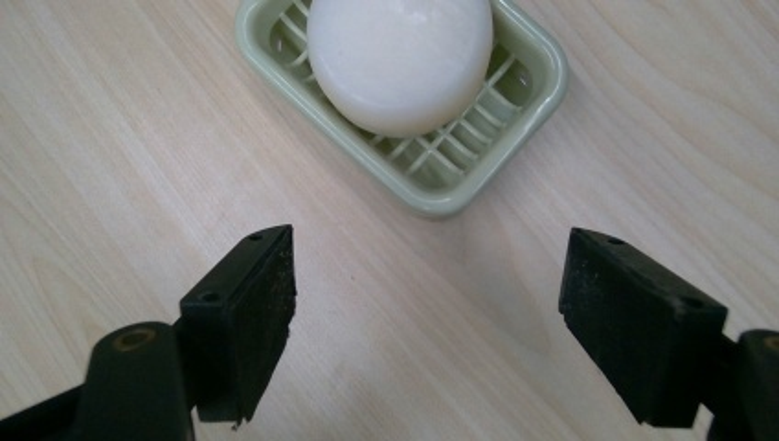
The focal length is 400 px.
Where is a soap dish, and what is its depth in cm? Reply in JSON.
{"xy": [434, 168], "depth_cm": 17.0}
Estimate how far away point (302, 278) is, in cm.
18.9
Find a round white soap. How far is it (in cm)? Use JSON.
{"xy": [399, 50], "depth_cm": 13.2}
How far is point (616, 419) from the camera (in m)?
0.178
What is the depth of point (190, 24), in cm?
19.4
